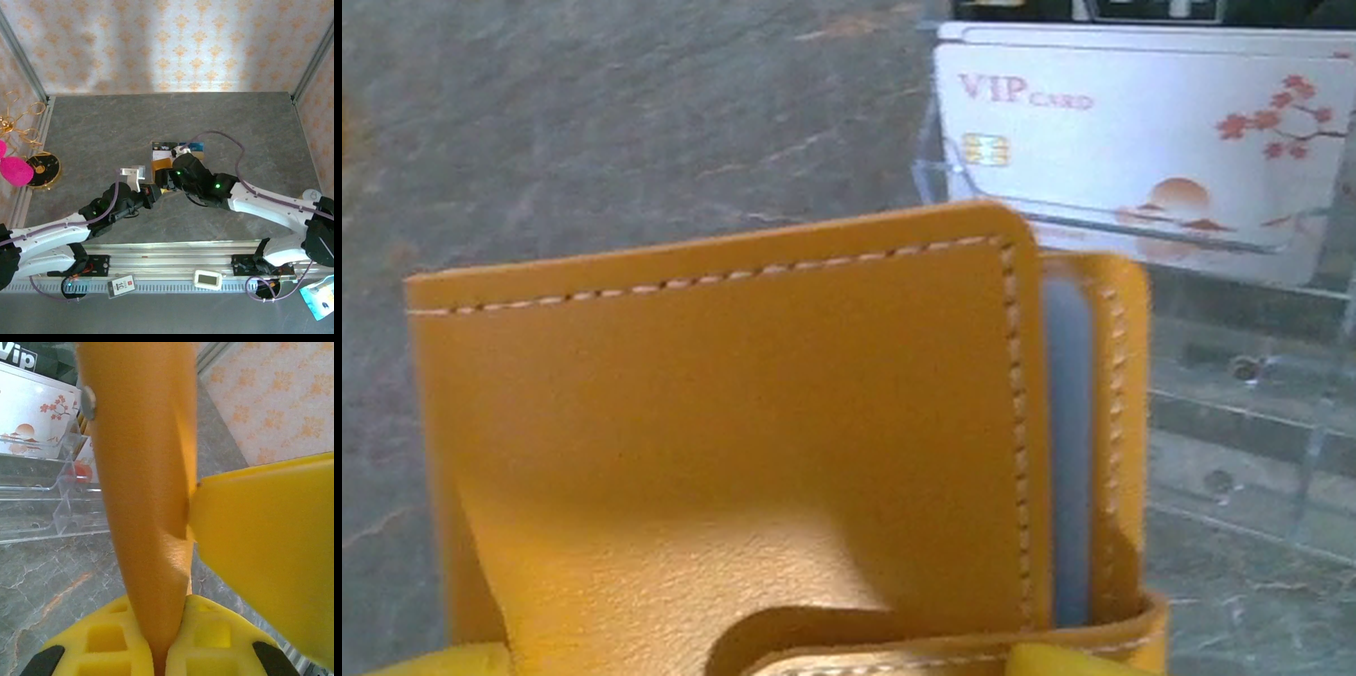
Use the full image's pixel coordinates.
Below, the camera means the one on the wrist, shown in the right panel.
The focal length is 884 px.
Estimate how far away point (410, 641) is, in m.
0.343
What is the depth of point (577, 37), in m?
0.417
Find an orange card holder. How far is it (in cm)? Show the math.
Position in the image: (728, 454)
Edge pixels: (448, 623), (1143, 533)
Size in the image = √((1143 - 448)² + (623 - 533)²) = 701 px
Actual size ≈ 7.4 cm
Distance from the camera = focal length · actual size / size in the image = 884 · 7.4 / 701 = 9.3 cm
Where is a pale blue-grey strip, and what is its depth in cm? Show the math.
Position in the image: (1066, 431)
Edge pixels: (1067, 275), (1077, 624)
Size in the image = √((1077 - 1067)² + (624 - 275)²) = 349 px
Actual size ≈ 3.7 cm
Distance from the camera = focal length · actual size / size in the image = 884 · 3.7 / 349 = 9.4 cm
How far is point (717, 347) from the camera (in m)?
0.085
